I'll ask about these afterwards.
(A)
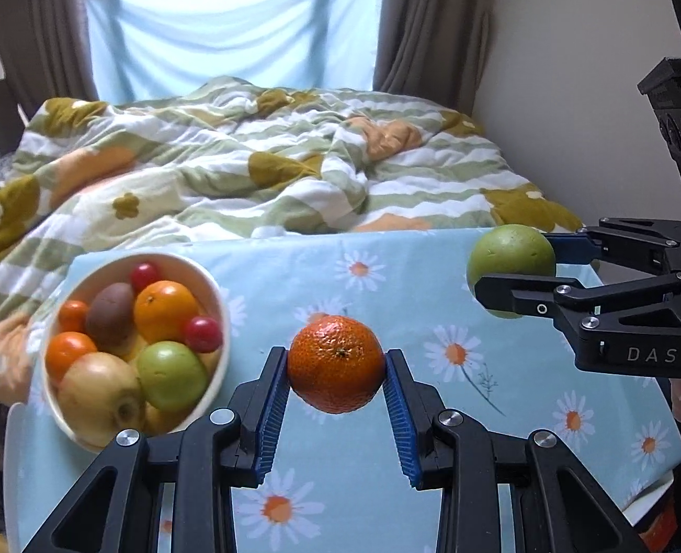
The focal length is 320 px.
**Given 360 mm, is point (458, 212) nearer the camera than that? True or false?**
False.

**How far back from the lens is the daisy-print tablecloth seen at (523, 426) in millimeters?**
From the lens, the daisy-print tablecloth seen at (523, 426) is about 240 mm away.

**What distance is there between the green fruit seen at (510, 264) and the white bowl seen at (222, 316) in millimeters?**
The green fruit seen at (510, 264) and the white bowl seen at (222, 316) are 212 mm apart.

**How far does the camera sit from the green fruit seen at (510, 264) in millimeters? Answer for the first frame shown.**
The green fruit seen at (510, 264) sits 148 mm from the camera.

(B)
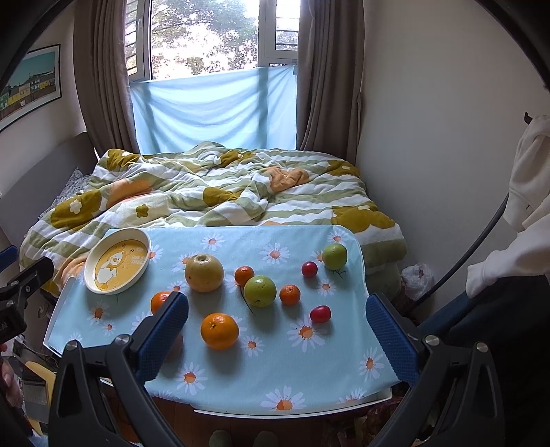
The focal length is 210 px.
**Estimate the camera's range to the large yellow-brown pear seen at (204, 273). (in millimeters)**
Looking through the camera, the large yellow-brown pear seen at (204, 273) is about 341 mm away.

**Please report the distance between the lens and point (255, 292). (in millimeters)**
The distance from the camera to point (255, 292) is 330 mm.

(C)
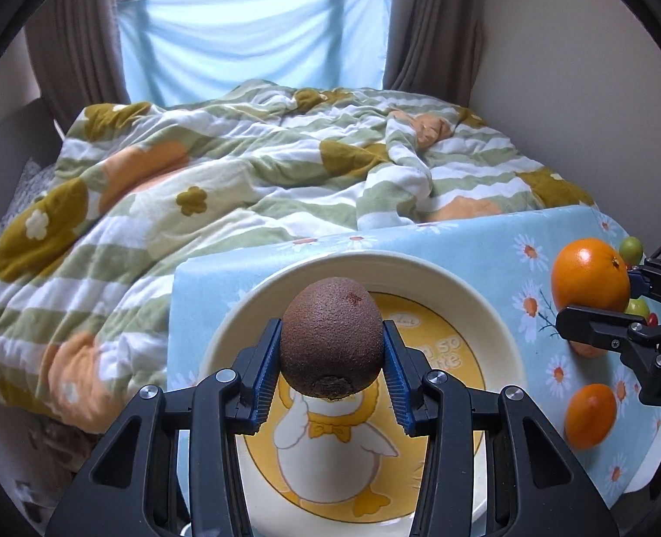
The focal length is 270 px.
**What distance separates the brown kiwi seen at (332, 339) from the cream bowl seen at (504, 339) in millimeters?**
Taking depth into account, the brown kiwi seen at (332, 339) and the cream bowl seen at (504, 339) are 127 mm apart.

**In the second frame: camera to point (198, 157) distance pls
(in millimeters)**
From where the picture was taken, point (198, 157) is about 1207 mm away.

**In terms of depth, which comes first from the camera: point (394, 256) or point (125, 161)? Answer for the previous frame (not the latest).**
Between point (394, 256) and point (125, 161), the one that comes first in depth is point (394, 256).

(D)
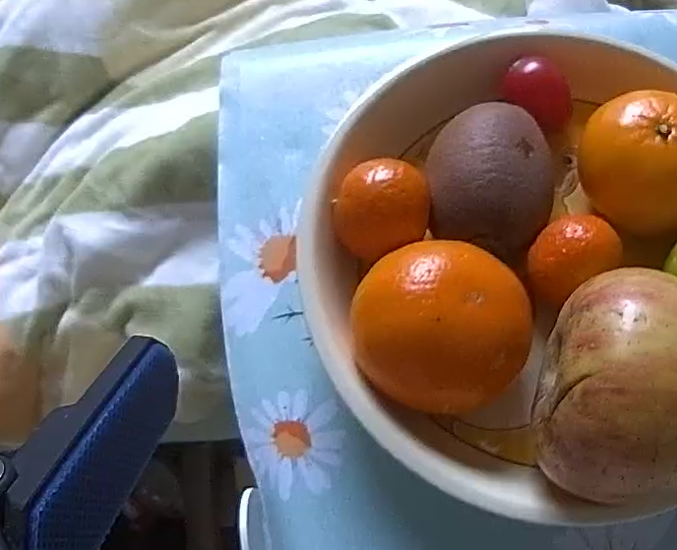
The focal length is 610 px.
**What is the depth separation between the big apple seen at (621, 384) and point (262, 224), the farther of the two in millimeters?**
Point (262, 224) sits deeper in the scene than the big apple seen at (621, 384), by 114 mm.

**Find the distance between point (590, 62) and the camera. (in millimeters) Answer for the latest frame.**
Seen from the camera, point (590, 62) lies at a depth of 238 mm.

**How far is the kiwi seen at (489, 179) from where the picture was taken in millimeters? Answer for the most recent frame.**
The kiwi seen at (489, 179) has a depth from the camera of 204 mm.

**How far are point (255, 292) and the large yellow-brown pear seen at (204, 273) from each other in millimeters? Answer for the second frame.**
Going straight from point (255, 292) to the large yellow-brown pear seen at (204, 273) covers 94 mm.

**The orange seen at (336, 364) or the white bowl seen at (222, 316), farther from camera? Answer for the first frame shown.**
In terms of distance to the camera, between the orange seen at (336, 364) and the white bowl seen at (222, 316) the larger belongs to the white bowl.

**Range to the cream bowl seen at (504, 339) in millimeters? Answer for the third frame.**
Measured from the camera, the cream bowl seen at (504, 339) is 147 mm away.

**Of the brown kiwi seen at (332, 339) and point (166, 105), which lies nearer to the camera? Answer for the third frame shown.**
Depth-wise, of the brown kiwi seen at (332, 339) and point (166, 105), the nearer is the brown kiwi seen at (332, 339).

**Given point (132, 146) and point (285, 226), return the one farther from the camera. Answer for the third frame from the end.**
Of point (132, 146) and point (285, 226), the one farther from the camera is point (132, 146).

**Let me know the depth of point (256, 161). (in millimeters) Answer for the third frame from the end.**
From where the picture was taken, point (256, 161) is about 1165 mm away.

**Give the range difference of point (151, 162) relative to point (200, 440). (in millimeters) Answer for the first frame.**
The range offset of point (151, 162) beyond point (200, 440) is 646 mm.

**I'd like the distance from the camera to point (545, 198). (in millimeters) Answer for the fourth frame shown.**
Point (545, 198) has a depth from the camera of 209 mm.

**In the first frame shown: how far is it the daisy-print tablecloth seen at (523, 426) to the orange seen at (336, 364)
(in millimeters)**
The estimated distance from the orange seen at (336, 364) to the daisy-print tablecloth seen at (523, 426) is 246 mm.

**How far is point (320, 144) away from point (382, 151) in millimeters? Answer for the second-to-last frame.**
Straight-line distance, point (320, 144) to point (382, 151): 168 mm.

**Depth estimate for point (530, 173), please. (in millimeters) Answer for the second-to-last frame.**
The distance between the lens and point (530, 173) is 589 mm.

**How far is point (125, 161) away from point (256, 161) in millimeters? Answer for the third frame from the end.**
The direct distance between point (125, 161) and point (256, 161) works out to 790 mm.

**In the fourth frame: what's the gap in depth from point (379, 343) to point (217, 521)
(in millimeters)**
Along the viewing axis, point (217, 521) lies beyond point (379, 343) by 508 mm.

